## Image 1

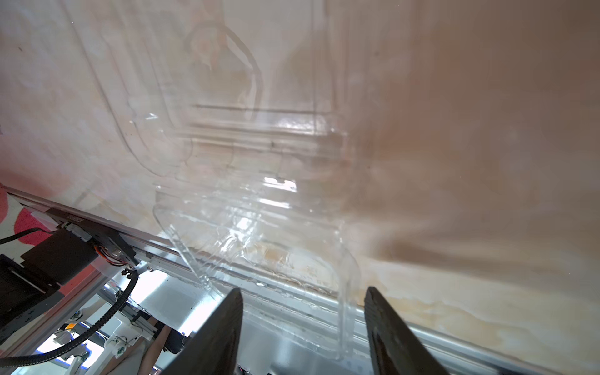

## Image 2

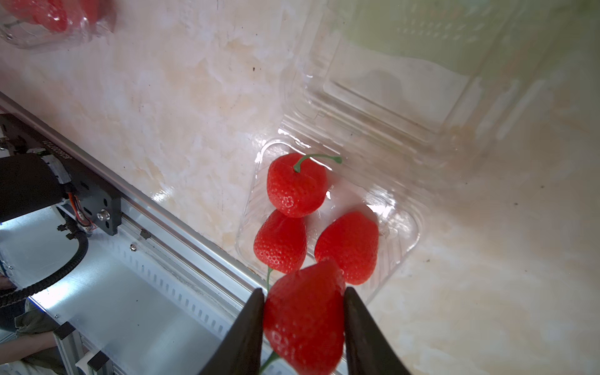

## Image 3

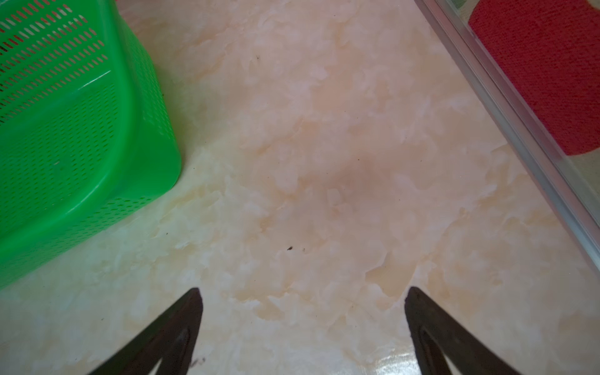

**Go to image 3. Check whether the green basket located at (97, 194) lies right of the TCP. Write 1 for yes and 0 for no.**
0

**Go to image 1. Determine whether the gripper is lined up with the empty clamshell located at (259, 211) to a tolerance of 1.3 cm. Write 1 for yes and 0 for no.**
0

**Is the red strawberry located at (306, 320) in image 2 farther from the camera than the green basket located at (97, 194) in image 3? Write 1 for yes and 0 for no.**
0

